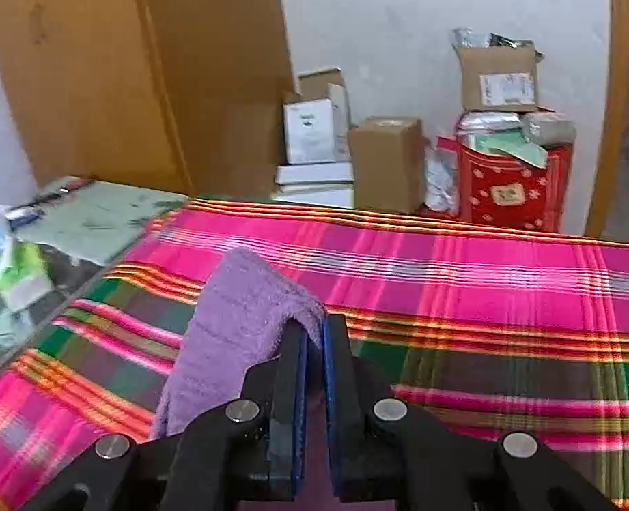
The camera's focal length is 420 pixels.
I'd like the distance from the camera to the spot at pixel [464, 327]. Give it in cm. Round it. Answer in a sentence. Seen from the camera, the spot at pixel [464, 327] lies at a depth of 31 centimetres.
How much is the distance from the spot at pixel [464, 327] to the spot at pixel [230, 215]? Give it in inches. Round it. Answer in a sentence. Going straight from the spot at pixel [464, 327] to the spot at pixel [230, 215] covers 12 inches.
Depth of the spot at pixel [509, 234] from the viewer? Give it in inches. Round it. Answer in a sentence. The spot at pixel [509, 234] lies at roughly 15 inches from the camera.
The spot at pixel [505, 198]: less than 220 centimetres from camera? yes
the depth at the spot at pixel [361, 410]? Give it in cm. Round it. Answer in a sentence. Relative to the camera, the spot at pixel [361, 410] sits at a depth of 8 centimetres.
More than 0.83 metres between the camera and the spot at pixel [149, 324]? no
